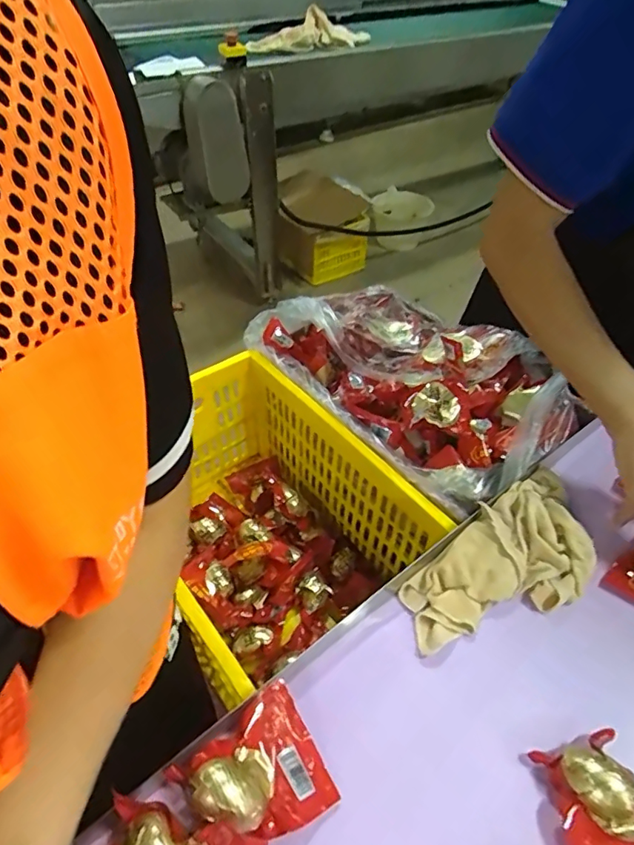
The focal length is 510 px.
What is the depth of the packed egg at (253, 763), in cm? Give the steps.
Endpoints: (188, 844), (329, 774)
True size ≈ 12.1 cm
Size in pixels = √((329 - 188)² + (844 - 774)²) = 157 px
Distance from the camera = focal length · true size / size in pixels = 510 · 12.1 / 157 = 39.3 cm
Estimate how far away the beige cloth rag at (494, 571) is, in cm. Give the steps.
Endpoints: (414, 629), (590, 536)
True size ≈ 20.4 cm
Size in pixels = √((590 - 414)² + (629 - 536)²) = 199 px
Distance from the camera = focal length · true size / size in pixels = 510 · 20.4 / 199 = 52.3 cm
